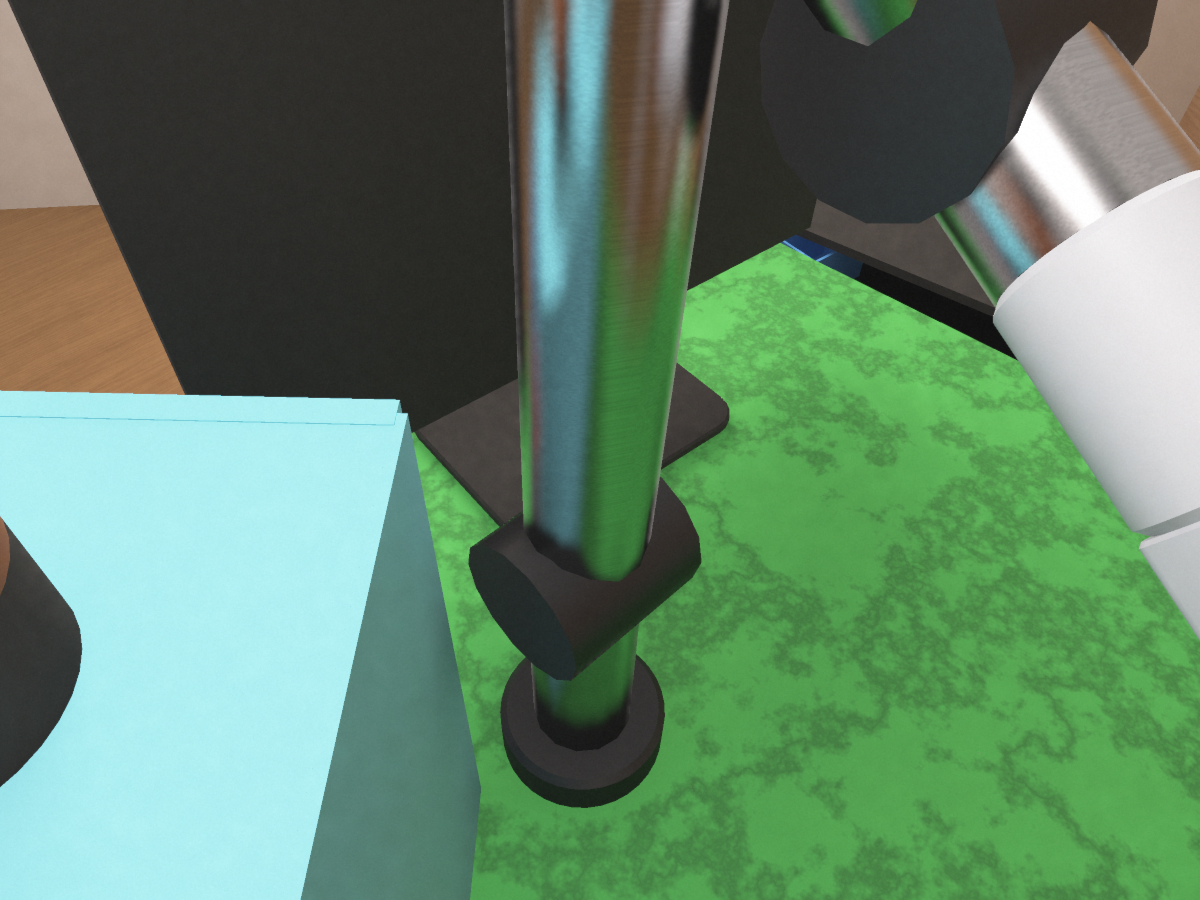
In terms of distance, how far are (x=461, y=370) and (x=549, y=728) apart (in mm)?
241

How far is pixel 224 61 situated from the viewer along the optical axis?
1.248 ft

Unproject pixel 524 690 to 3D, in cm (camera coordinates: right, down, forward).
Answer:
(-4.5, 14.3, 52.5)

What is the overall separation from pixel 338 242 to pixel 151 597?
0.277 meters

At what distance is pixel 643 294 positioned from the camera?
0.262m

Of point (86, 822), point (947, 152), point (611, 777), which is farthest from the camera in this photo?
point (611, 777)

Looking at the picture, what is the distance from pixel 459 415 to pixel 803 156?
49.2 cm

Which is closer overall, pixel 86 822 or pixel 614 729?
pixel 86 822

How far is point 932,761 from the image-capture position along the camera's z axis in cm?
53.7

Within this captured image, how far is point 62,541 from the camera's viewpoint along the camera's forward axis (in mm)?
251

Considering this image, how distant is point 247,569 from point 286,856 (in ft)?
0.267

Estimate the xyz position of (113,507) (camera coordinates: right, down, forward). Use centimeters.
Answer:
(-14.3, 1.7, 26.0)

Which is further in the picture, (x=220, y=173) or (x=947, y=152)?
(x=220, y=173)

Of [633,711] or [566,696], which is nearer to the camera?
[566,696]

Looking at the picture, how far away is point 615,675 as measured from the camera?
447 millimetres

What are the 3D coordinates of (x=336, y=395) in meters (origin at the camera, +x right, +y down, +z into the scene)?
(-0.160, -0.033, 0.535)

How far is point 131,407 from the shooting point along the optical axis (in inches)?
11.30

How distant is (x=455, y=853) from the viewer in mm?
420

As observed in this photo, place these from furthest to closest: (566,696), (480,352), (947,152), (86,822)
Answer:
(480,352) → (566,696) → (947,152) → (86,822)

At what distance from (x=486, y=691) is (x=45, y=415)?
0.340 meters

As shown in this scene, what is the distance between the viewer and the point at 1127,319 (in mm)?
198

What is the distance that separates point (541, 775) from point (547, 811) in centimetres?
3.3

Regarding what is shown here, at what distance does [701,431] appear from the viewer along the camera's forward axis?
0.706 meters
